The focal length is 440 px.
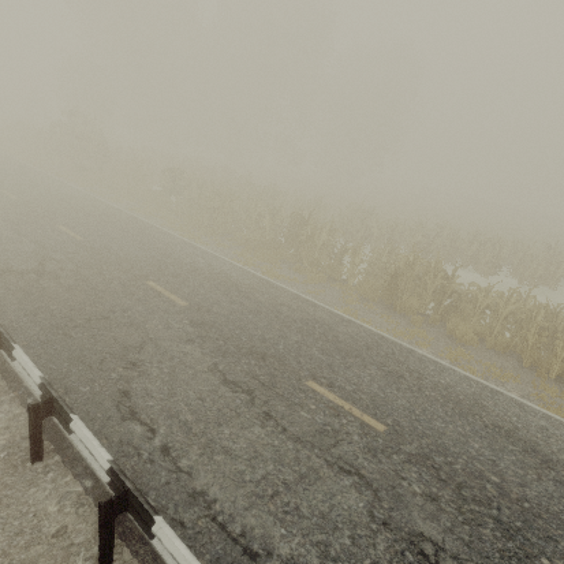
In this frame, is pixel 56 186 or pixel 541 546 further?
pixel 56 186

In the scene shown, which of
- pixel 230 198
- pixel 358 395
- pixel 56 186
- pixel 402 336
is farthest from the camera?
pixel 56 186

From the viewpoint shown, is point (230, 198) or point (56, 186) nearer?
point (230, 198)

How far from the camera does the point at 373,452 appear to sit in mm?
6484

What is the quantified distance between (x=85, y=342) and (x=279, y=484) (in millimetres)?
4953

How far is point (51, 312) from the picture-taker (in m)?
9.82

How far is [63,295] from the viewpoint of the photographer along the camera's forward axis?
10.6 metres

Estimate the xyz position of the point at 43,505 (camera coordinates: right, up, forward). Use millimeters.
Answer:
(-2737, -2619, 5482)

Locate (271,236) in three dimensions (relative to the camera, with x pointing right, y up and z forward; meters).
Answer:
(-0.34, 1.84, 18.14)

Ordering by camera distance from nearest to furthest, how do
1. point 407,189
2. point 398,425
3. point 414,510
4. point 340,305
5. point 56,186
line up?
point 414,510 < point 398,425 < point 340,305 < point 56,186 < point 407,189

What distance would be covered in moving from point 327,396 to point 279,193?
729 inches

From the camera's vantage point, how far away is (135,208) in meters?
21.3

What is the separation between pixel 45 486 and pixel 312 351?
5202 millimetres

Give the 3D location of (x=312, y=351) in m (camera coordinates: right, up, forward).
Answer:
(0.70, -1.51, 9.42)

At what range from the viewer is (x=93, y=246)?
14.3 metres

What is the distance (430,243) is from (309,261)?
802 cm

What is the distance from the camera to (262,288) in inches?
511

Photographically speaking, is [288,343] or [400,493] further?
[288,343]

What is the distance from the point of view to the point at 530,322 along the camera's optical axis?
11786 millimetres
